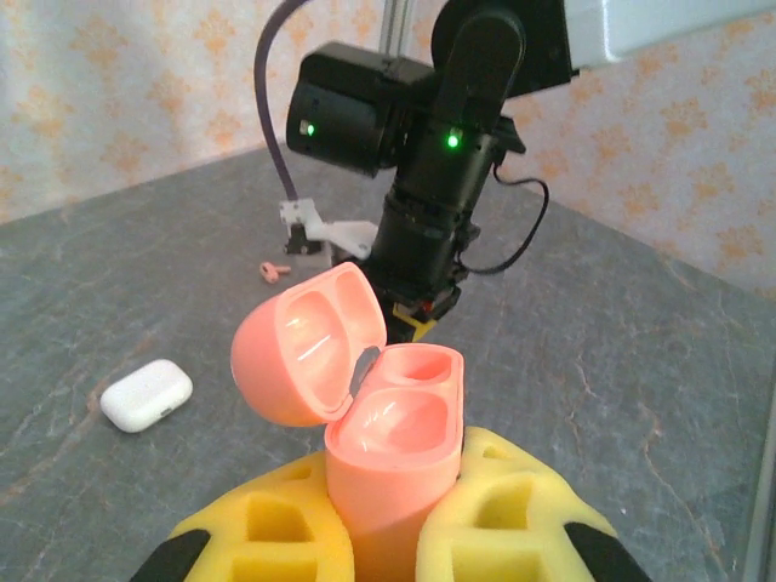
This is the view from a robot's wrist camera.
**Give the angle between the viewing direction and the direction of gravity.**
Around 51 degrees

